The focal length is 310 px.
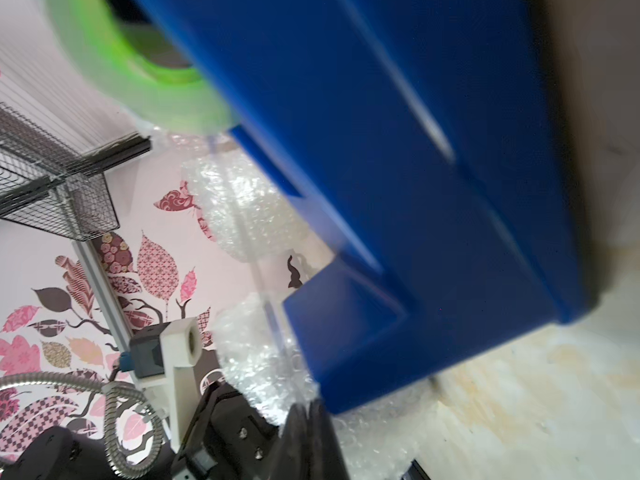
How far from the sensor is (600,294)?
7.9cm

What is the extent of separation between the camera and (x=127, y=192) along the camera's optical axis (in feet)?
2.53

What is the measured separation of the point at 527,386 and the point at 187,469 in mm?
222

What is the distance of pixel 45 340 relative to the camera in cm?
69.9

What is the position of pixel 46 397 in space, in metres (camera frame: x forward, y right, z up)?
(0.685, -0.614, -0.330)

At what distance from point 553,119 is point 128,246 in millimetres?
862

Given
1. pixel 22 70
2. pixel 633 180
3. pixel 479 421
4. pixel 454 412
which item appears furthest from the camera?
pixel 22 70

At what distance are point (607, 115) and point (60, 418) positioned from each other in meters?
0.97

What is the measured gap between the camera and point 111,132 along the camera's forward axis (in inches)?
28.56

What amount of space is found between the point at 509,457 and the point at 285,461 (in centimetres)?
15.2

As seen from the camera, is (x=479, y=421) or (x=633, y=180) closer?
(x=633, y=180)

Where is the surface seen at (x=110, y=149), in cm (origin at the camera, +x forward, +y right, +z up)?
(75.4, -51.4, 20.7)

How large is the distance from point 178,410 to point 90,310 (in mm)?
643

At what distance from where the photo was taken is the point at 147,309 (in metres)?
0.74

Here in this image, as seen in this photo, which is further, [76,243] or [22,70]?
[76,243]

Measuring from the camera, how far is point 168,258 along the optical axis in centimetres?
76.6

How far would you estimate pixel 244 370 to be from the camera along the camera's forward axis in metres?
0.18

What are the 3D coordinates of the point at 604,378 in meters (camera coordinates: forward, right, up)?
(0.089, 0.079, -0.036)

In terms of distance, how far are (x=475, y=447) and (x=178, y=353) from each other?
8.54 inches

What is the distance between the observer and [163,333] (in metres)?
0.24

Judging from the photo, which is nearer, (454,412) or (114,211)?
(454,412)

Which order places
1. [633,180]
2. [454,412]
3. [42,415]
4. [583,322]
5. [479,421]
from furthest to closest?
[42,415]
[454,412]
[479,421]
[583,322]
[633,180]

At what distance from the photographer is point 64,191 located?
0.72 meters
